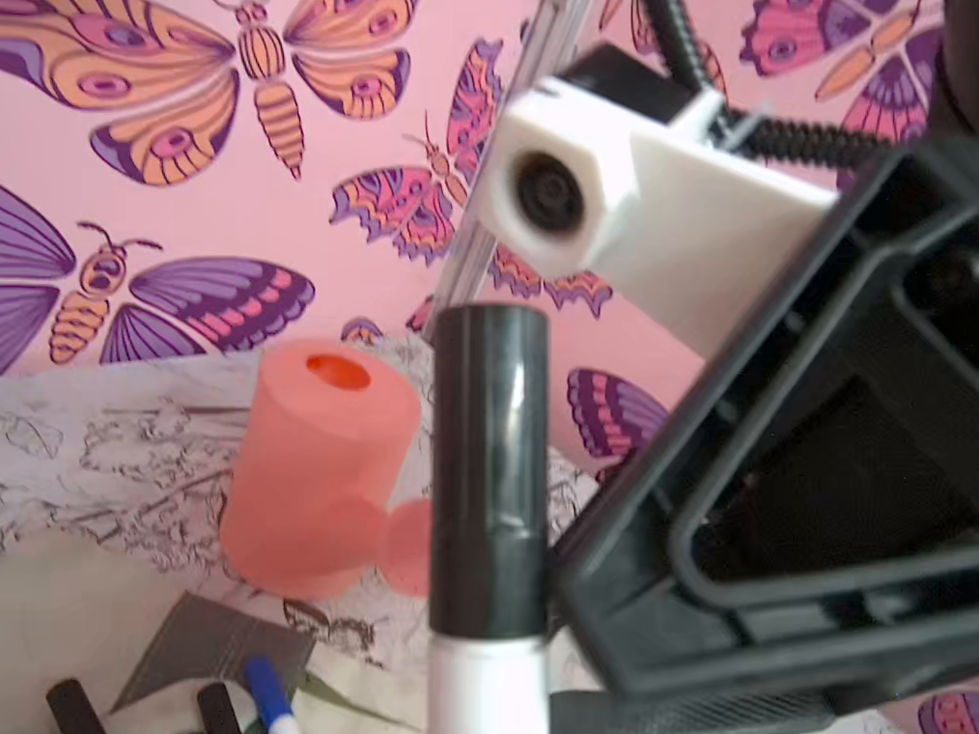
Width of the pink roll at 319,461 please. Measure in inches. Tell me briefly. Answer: About 3.9 inches.
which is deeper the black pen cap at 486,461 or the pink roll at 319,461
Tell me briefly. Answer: The pink roll, by depth.
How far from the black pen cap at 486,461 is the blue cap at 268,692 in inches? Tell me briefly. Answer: approx 11.5 inches
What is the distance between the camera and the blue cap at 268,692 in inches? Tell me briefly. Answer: About 12.5 inches.
